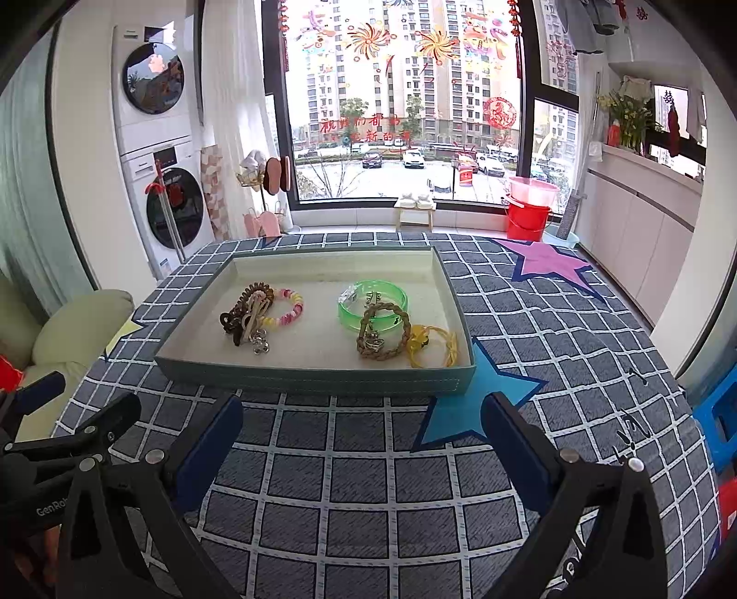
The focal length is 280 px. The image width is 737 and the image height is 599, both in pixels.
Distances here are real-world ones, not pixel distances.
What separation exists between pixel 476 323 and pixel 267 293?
0.242m

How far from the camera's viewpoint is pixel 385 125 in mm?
1659

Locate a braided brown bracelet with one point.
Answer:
(402, 336)

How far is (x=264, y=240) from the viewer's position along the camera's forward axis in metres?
0.499

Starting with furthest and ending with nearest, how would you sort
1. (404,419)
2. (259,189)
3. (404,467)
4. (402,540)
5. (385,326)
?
1. (259,189)
2. (385,326)
3. (404,419)
4. (404,467)
5. (402,540)

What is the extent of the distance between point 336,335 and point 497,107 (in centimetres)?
210.6

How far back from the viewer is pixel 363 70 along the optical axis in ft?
4.586

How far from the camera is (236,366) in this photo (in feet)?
0.684

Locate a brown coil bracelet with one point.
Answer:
[246, 299]

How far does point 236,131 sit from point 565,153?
2.416 m

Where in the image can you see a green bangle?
[349, 320]

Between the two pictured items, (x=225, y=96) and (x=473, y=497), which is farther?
(x=225, y=96)

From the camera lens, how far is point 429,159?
5.835 ft

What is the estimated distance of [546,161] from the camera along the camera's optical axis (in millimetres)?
1551

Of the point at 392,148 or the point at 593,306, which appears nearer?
the point at 593,306

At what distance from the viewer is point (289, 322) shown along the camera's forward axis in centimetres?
29.8

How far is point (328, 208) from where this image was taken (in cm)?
202.6

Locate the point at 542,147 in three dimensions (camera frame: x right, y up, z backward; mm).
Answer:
(1339, 1235, -1497)

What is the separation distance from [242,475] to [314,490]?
0.055 metres

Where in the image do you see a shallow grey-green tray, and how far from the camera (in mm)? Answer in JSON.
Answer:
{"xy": [322, 375], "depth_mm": 207}

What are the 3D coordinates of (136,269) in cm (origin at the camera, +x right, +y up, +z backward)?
(-90.1, 18.0, -86.3)
